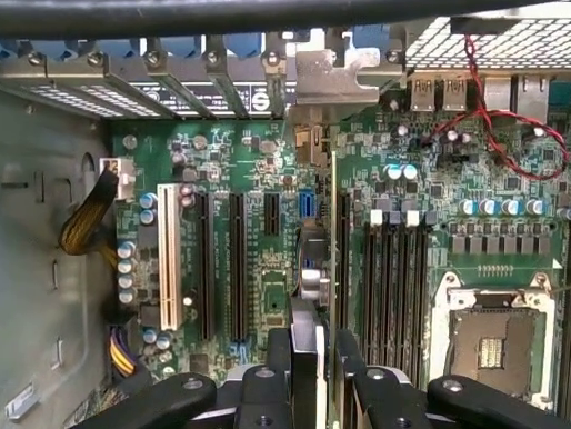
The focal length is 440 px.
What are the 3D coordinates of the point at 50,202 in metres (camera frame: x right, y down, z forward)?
(-0.112, -0.006, 0.205)

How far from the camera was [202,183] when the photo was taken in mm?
264

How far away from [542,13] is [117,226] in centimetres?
23.5

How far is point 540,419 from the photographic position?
8.9 cm

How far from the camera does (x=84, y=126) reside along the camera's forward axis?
0.787ft

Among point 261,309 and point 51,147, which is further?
point 261,309

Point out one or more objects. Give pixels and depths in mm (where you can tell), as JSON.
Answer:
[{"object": "bare CPU socket", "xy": [494, 345], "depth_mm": 271}, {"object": "gpu", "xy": [309, 276]}]

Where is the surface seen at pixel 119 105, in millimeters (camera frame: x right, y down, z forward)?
(-80, -53, 209)

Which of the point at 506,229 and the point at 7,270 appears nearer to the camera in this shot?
the point at 7,270

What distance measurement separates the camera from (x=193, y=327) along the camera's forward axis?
0.27 meters

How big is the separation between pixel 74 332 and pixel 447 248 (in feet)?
0.72

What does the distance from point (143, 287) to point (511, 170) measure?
23.4 cm

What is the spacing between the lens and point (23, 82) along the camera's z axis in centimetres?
15.6

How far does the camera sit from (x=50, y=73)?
149mm

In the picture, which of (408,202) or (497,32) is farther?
(408,202)

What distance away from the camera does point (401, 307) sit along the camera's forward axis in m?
0.27

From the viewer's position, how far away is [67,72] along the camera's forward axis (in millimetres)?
149

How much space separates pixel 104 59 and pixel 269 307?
17.1 centimetres
